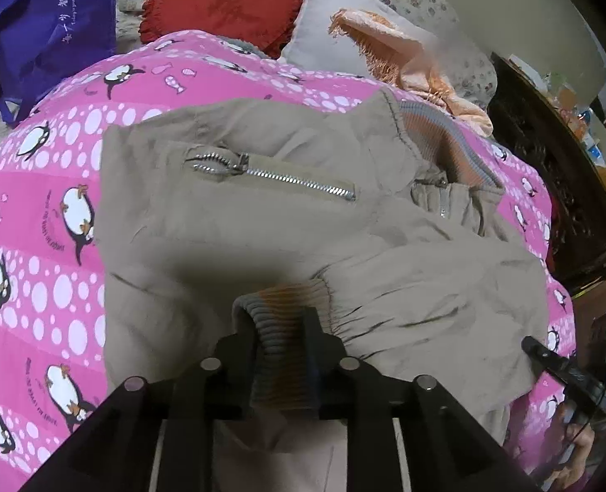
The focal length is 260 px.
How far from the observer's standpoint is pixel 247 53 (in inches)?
11.83

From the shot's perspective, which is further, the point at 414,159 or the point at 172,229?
the point at 414,159

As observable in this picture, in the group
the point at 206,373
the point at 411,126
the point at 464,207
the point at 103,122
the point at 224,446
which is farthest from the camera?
the point at 411,126

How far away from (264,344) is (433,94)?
0.635 m

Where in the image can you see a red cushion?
(226,10)

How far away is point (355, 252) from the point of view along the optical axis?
149 millimetres

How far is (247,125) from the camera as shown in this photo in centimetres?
13.5

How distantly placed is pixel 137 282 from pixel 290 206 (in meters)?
0.099

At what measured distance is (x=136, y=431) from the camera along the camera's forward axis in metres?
0.044

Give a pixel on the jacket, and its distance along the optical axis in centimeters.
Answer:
(218,235), 12.9 centimeters

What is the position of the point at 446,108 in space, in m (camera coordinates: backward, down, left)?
(-0.488, -0.330, -0.357)

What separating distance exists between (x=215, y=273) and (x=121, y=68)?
222 millimetres

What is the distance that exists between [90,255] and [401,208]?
0.727ft

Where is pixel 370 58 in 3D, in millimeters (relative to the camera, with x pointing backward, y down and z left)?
(-462, -430, -167)

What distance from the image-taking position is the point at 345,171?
160 millimetres

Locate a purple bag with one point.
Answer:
(39,28)

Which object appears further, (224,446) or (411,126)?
(411,126)

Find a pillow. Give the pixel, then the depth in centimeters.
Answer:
(326, 40), 44.4 centimeters

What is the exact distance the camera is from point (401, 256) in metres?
0.150

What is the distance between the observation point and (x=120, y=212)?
104 mm

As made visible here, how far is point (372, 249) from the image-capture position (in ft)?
0.501
